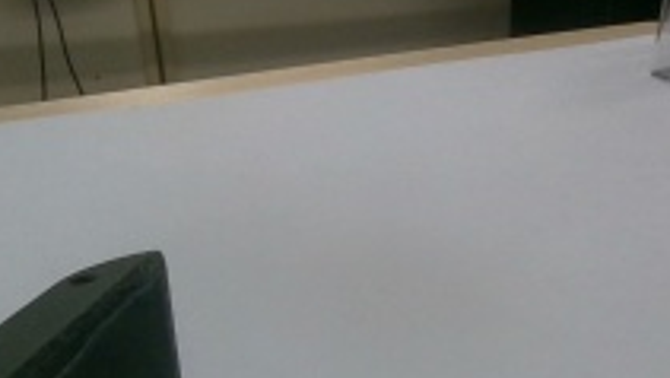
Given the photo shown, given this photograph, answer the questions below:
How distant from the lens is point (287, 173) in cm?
36.1

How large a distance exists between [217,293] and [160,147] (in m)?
0.147

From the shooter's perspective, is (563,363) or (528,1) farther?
(528,1)

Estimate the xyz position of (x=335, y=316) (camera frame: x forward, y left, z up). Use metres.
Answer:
(0.252, -0.001, -0.046)

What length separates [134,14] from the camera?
4.962 ft

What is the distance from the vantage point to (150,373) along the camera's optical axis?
87 mm

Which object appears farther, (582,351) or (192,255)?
(192,255)

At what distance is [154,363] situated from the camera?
88 millimetres

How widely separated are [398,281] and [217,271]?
2.82 inches

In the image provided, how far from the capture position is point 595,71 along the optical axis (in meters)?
0.512

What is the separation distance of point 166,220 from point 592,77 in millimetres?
338

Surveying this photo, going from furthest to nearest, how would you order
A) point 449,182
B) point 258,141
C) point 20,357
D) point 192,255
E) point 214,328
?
point 258,141, point 449,182, point 192,255, point 214,328, point 20,357

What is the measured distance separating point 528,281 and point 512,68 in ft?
0.948

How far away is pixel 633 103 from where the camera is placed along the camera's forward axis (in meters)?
0.452

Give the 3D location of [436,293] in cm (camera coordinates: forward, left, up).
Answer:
(26.2, -3.9, -4.0)

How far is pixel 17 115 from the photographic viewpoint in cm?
49.6

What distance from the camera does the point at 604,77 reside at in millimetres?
502

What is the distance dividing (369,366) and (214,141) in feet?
0.673

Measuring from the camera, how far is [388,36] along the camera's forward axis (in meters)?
1.844

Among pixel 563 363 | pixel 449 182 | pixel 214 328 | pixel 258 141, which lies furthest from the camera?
pixel 258 141

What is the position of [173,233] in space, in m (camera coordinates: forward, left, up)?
(0.309, 0.068, -0.020)

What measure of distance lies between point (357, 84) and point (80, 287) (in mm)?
410

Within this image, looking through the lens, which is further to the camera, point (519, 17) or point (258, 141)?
point (519, 17)
